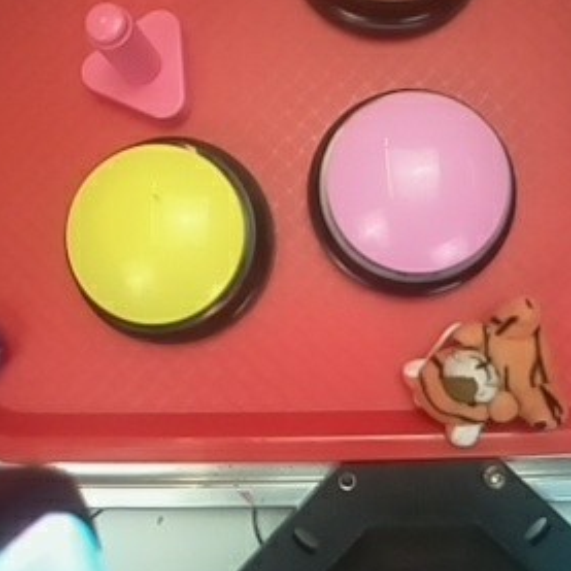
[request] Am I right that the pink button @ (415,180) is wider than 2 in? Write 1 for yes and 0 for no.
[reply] 1
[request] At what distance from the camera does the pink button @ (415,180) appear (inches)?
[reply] Depth: 10 in.
